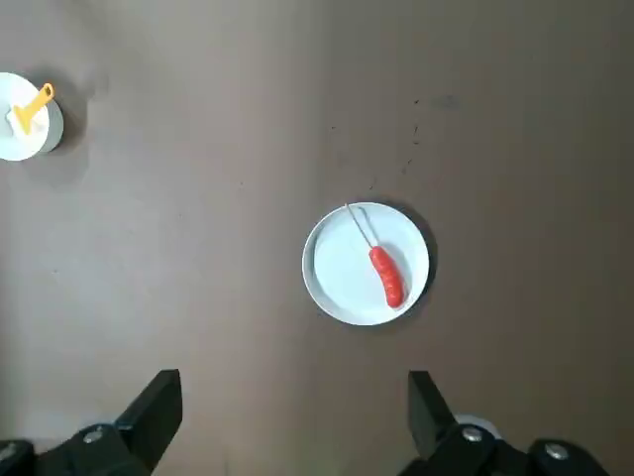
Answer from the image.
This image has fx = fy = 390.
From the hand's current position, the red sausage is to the right.
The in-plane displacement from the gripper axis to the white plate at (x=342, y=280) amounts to 4.3 centimetres to the right and 5.5 centimetres down.
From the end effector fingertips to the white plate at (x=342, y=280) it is 42.5 centimetres.
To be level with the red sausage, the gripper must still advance 39.0 centimetres.
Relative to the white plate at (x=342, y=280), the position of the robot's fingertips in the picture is lower.
